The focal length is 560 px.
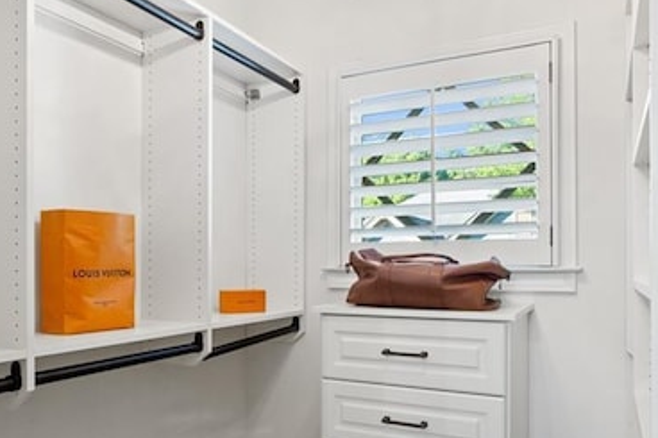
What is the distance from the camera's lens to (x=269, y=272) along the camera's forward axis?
2.51 metres

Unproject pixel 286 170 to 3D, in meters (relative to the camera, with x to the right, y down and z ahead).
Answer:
(-0.19, -0.21, 2.52)

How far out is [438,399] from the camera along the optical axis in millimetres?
1735

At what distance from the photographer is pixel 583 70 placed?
2.04m

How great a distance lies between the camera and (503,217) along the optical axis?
211 centimetres

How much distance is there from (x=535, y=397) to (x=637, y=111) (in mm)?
1076

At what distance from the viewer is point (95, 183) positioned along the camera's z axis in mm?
1812

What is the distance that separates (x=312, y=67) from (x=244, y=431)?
1.68 metres

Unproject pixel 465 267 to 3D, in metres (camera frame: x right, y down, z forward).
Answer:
(0.45, 0.16, 1.84)

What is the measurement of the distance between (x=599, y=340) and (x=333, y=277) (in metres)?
1.05

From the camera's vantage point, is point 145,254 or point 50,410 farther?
point 145,254

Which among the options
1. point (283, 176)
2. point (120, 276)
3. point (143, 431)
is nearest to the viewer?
point (120, 276)

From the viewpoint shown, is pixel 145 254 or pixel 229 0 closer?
pixel 145 254

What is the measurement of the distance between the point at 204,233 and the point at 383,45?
114 cm

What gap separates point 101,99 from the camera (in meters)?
1.86

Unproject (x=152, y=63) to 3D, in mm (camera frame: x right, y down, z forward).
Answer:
(-621, -540, 2011)

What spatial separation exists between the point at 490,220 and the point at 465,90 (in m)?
0.51

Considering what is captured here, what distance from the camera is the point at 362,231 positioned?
235 cm

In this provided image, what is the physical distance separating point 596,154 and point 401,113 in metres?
0.74

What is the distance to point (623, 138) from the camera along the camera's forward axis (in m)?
1.95

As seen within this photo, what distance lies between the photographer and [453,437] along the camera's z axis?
67.0 inches

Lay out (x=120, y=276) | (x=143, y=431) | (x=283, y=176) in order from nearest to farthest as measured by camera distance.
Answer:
(x=120, y=276) → (x=143, y=431) → (x=283, y=176)

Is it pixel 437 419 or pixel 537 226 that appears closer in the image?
pixel 437 419
